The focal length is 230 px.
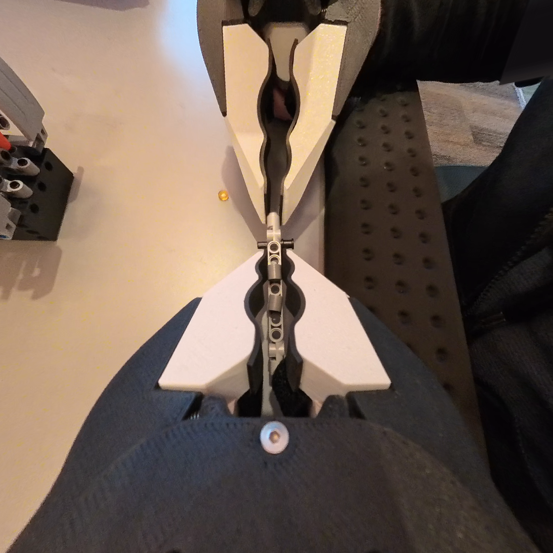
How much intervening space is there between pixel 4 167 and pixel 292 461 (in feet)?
0.69

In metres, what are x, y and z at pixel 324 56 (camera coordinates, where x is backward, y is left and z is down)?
(-0.119, -0.025, -0.113)

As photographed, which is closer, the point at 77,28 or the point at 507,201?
the point at 507,201

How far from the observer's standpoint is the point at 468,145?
1335 mm

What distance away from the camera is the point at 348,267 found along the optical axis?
0.16 m

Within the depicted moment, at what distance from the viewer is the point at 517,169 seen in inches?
5.93

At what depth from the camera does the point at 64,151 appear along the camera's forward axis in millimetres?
181

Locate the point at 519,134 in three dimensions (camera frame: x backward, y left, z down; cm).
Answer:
(-15.8, -16.5, -9.7)

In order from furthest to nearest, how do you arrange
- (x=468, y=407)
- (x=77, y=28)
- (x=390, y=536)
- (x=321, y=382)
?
(x=77, y=28) → (x=468, y=407) → (x=321, y=382) → (x=390, y=536)

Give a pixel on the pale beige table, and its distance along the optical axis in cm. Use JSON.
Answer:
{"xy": [134, 104], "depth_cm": 20.5}

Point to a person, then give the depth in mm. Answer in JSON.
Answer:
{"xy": [508, 269], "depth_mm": 147}

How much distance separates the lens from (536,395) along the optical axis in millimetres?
135

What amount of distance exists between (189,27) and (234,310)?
0.33m

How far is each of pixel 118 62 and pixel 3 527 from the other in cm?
33.9

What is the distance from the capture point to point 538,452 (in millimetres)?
129

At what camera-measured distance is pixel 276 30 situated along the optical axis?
0.432ft

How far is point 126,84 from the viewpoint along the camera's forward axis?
21.1cm

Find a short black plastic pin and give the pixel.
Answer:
(288, 244)

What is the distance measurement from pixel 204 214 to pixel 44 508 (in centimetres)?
16.6
